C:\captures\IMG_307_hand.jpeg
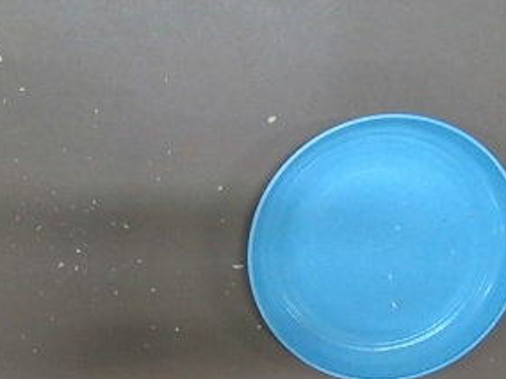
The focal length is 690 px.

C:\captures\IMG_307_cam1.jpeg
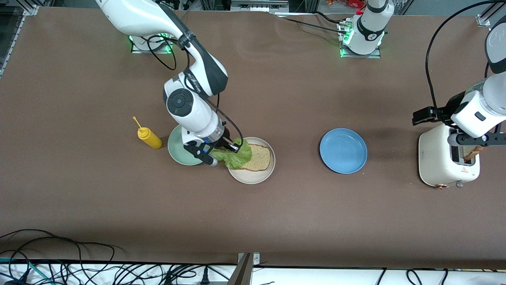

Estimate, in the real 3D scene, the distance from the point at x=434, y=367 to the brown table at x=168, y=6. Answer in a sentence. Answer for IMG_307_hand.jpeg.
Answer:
A string stretched from the point at x=434, y=367 to the brown table at x=168, y=6 would measure 32.5 centimeters.
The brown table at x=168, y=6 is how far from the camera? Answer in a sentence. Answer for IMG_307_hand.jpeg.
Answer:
By my estimate, the brown table at x=168, y=6 is 48.6 centimeters from the camera.
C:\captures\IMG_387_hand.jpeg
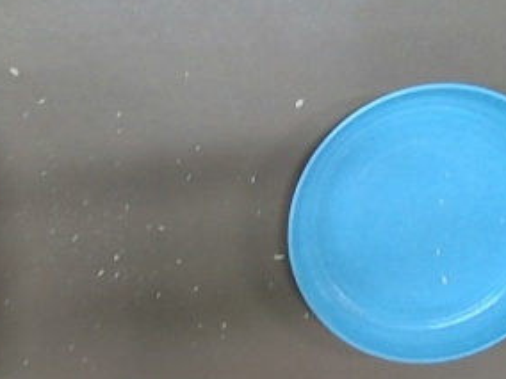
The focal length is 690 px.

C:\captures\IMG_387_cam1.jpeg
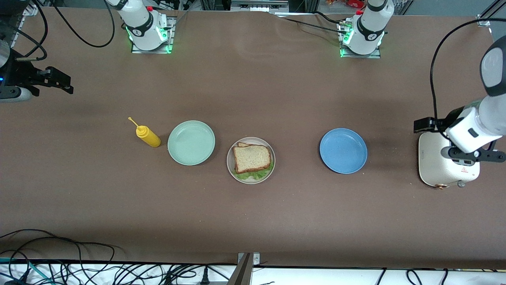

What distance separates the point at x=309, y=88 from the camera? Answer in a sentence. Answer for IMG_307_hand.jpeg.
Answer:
Measured from the camera, the point at x=309, y=88 is 50.0 centimeters away.
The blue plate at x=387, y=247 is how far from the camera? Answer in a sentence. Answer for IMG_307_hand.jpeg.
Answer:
Relative to the camera, the blue plate at x=387, y=247 sits at a depth of 51.7 centimeters.
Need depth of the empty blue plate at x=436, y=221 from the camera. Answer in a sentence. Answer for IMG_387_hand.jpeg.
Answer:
Seen from the camera, the empty blue plate at x=436, y=221 lies at a depth of 50.0 centimeters.
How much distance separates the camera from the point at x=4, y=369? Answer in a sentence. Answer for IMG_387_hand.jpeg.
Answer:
Looking through the camera, the point at x=4, y=369 is about 51.8 centimeters away.
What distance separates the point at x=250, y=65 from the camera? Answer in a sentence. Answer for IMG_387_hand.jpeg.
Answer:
The range from the camera to the point at x=250, y=65 is 47.8 centimeters.
